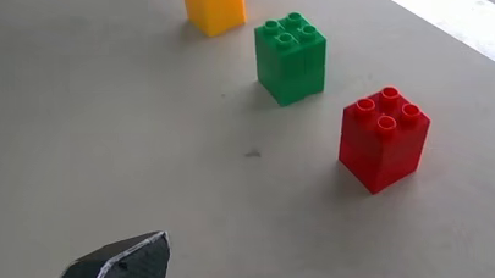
Question: How wide is the green cube from the gripper's point of view?
Answer: approx. 3.9 centimeters

Question: Could you estimate how far the green cube is from the camera?
Answer: approx. 25.5 centimeters

